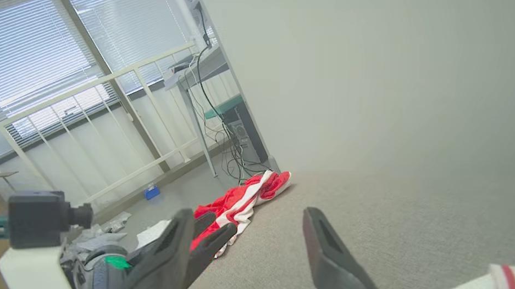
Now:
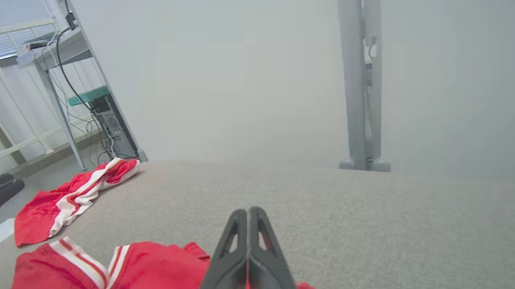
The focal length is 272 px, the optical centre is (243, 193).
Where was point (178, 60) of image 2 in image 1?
[322, 58]
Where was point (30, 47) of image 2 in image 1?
[174, 70]
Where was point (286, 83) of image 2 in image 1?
[479, 63]
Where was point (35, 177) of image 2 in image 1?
[176, 183]
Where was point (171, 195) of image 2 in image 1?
[348, 219]
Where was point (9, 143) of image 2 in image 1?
[158, 155]
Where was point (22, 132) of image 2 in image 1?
[167, 145]
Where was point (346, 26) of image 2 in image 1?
out of view
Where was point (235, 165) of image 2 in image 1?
[426, 179]
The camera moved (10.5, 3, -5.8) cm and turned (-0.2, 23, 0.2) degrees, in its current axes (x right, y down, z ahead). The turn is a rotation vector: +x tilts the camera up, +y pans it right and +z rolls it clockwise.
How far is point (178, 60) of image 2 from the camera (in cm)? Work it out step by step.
Match in image 1: (322, 58)
Lens distortion: small
Corrected for the turn = (322, 58) rotated by (0.2, -23, -0.2) degrees = (210, 61)
Disparity in x = 210 - 178 = 32 px
Pixels from centre = 210 - 243 = -33 px
Depth = (focal length · move right - pixels from centre · move ahead) / disparity = (272 · 10.5 - (-33) · (-5.8)) / 32 = (2856 - 191.4) / 32 = 2664.6 / 32 = 83.3 cm
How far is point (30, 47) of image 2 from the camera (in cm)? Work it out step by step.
Match in image 1: (174, 70)
Lens distortion: too large to triangulate
Depth by eye ≈ 136.3 cm
